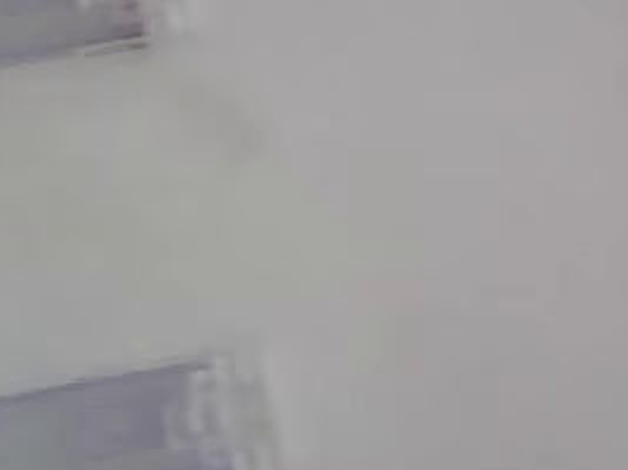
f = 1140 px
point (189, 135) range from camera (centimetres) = 32.4
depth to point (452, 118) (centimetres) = 31.9
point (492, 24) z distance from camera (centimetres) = 32.0
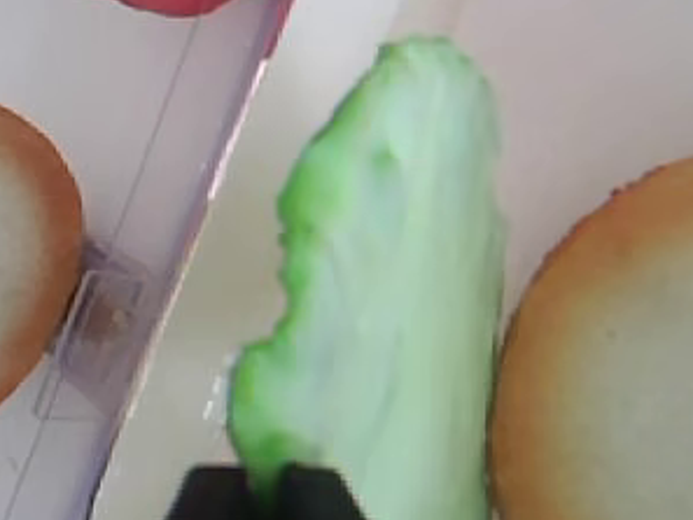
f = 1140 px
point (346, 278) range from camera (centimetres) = 14.4
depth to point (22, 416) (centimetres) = 32.1
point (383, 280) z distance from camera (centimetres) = 15.3
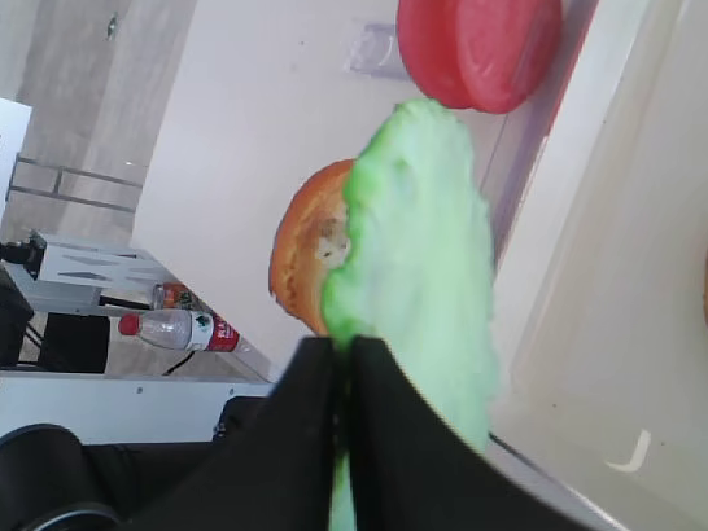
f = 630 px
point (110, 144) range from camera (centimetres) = 283.6
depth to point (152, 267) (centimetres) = 119.7
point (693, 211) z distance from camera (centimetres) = 25.6
